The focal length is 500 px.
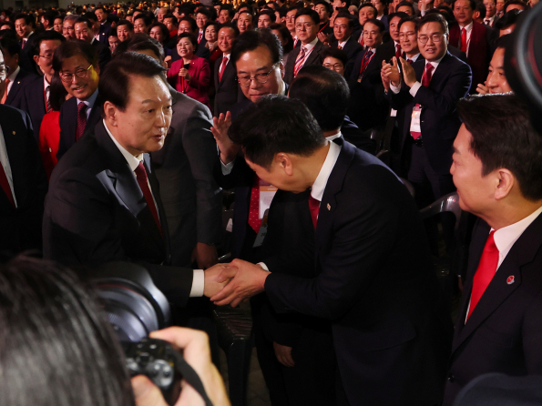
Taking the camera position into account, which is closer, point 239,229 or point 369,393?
point 369,393

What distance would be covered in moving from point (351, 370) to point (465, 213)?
1.20 metres

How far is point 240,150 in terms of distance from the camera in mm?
2421

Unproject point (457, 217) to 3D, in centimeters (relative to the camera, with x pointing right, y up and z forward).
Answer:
(97, -7, 260)

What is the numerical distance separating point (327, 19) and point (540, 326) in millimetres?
6973

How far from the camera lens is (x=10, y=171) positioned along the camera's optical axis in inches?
96.7

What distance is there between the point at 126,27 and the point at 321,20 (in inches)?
110

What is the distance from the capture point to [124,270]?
70 centimetres

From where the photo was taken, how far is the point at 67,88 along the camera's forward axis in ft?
9.74

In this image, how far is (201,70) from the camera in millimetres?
5388

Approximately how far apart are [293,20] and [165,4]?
28.5 feet

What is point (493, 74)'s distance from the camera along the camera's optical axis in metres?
2.63

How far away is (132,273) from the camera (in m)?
0.70

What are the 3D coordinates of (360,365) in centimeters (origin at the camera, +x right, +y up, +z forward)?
(28, -51, 156)

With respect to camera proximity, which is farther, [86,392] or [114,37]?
[114,37]

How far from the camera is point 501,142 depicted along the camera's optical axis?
1.20m

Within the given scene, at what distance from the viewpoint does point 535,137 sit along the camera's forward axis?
1.17 m

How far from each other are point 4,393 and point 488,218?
118 cm

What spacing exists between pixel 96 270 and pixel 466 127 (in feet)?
3.24

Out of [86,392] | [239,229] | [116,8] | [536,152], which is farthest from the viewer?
[116,8]

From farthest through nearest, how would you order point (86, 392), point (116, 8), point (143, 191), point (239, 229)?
1. point (116, 8)
2. point (239, 229)
3. point (143, 191)
4. point (86, 392)

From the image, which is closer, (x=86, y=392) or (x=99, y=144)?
(x=86, y=392)

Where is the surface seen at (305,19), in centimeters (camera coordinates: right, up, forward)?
(37, 194, 531)
